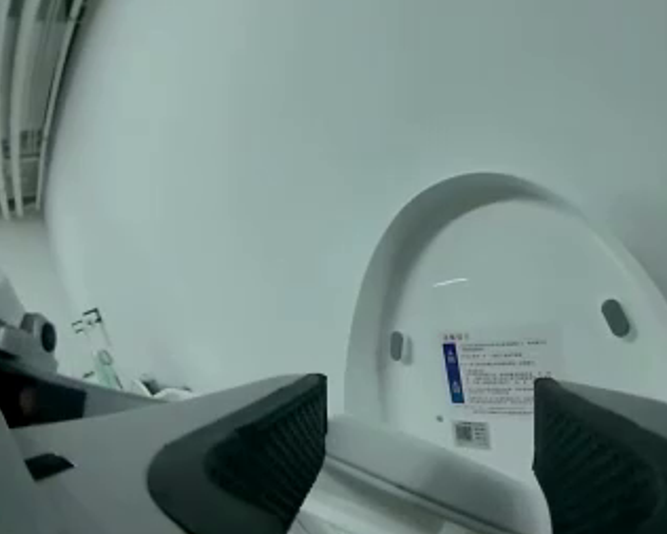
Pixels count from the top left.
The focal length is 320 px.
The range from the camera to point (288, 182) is 57.3 centimeters.
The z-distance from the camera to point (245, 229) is 68.7 centimeters.
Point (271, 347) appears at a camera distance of 73.0 centimeters.
